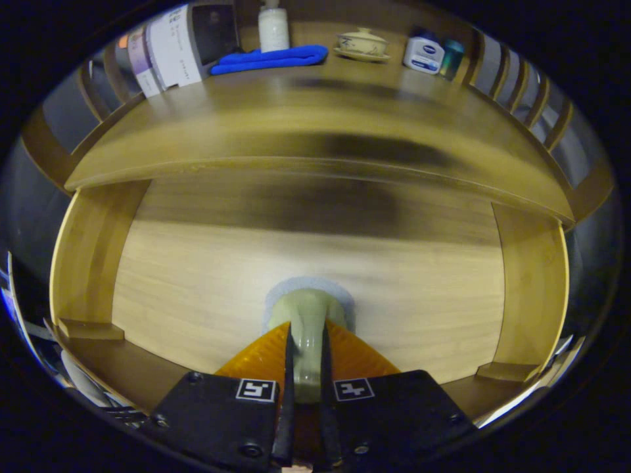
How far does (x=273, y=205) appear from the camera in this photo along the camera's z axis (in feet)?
0.789

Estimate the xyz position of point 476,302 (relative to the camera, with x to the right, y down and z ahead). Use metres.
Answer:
(0.190, 0.086, 0.188)

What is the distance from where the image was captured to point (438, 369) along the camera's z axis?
155 mm

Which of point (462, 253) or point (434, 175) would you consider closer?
point (434, 175)

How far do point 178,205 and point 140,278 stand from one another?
0.397 feet

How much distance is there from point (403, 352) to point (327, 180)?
238 millimetres

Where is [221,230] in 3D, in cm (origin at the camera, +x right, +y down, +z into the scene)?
(-10.6, -0.8, 22.6)

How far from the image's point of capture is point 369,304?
0.193m

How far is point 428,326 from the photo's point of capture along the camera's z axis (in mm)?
180

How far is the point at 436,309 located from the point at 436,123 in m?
0.205

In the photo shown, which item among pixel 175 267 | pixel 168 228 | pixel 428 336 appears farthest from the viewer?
pixel 168 228

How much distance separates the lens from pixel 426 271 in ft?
0.681

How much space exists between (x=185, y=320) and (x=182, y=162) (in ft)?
0.578

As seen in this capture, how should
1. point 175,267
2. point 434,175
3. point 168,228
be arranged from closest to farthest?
point 434,175 → point 175,267 → point 168,228

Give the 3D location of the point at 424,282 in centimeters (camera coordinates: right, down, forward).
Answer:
(11.5, 5.4, 20.3)

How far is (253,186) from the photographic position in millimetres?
254

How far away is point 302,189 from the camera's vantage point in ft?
0.822

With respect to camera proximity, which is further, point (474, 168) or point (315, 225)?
point (315, 225)

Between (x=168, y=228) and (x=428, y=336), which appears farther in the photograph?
(x=168, y=228)

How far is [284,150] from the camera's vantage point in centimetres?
11.0

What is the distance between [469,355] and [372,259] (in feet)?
0.595

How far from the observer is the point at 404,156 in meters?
0.111
